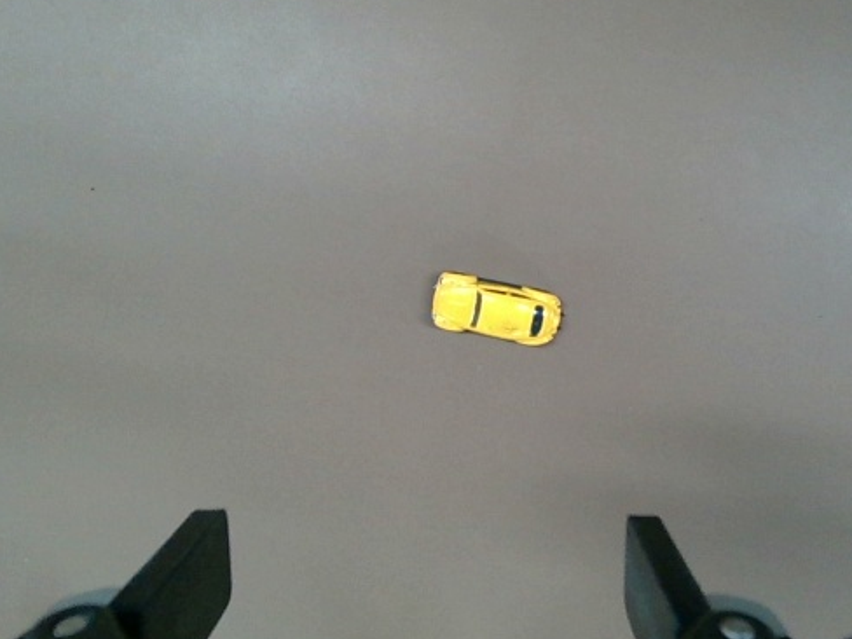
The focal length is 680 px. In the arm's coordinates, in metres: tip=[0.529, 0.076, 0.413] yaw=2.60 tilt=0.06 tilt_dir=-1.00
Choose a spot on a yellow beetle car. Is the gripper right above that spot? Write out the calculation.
Yellow beetle car: pixel (482, 306)
Going straight down, the gripper lands at: (486, 317)
Error right in the image ≈ -0.003 m
Error up in the image ≈ 0.009 m
Image right, in the arm's axes = (cos(yaw), sin(yaw)) = (cos(2.60), sin(2.60)) = (-0.857, 0.516)
Image up, in the arm's axes = (-sin(yaw), cos(yaw)) = (-0.516, -0.857)
Move = error right · image right + error up · image up = -0.003 · (-0.857, 0.516) + 0.009 · (-0.516, -0.857) = (-0.002, -0.009) m
Goal = tip + move = (0.529, 0.076) + (-0.002, -0.009) = (0.527, 0.067) m
Length of the move = √((-0.002)² + (-0.009)²) = 0.009 m
Lined up (within 0.02 m)? 0.009 < 0.02, so yes
